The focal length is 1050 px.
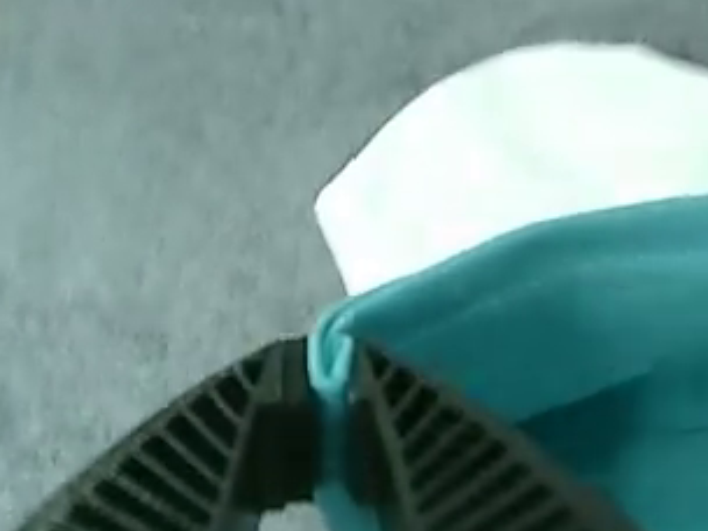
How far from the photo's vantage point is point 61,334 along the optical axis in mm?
418

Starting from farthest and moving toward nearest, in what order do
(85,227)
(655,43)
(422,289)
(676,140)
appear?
(85,227), (655,43), (676,140), (422,289)

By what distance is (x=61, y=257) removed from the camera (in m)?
0.43

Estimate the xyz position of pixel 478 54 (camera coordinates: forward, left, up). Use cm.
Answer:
(38.6, -4.6, 7.8)

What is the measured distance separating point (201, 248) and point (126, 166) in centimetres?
5.7

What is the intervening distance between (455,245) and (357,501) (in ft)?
0.71

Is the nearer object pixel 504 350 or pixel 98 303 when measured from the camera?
pixel 504 350

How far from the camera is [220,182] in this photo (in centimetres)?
41.3

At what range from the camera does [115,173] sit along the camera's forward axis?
43.6 cm

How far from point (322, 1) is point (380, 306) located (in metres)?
0.30

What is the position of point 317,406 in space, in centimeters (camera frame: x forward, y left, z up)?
(12.6, 0.4, -1.7)

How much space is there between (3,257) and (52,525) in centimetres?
36.7

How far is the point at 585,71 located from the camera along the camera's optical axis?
1.092 ft

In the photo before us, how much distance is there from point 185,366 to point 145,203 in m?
0.07

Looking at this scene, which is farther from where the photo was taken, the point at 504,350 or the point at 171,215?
the point at 171,215

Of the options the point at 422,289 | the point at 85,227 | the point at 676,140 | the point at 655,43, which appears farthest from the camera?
the point at 85,227

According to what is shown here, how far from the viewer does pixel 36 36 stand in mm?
483

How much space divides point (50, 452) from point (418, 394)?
0.31m

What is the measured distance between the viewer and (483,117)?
0.35m

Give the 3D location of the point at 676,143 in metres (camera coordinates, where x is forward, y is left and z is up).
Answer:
(0.306, -0.095, 0.036)

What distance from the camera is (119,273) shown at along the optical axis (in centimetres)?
41.8

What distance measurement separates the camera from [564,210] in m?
0.32

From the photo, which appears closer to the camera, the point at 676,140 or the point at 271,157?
the point at 676,140
